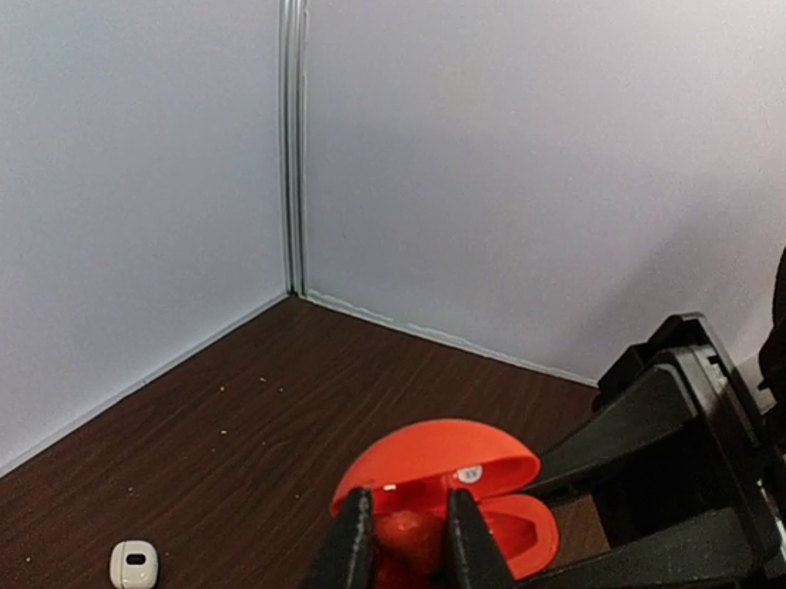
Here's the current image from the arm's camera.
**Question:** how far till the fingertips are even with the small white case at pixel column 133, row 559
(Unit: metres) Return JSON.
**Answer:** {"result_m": 0.122}

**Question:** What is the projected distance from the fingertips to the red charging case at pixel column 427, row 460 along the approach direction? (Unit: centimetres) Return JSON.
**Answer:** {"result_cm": 0.8}

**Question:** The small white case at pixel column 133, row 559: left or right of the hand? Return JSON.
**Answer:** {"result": "left"}

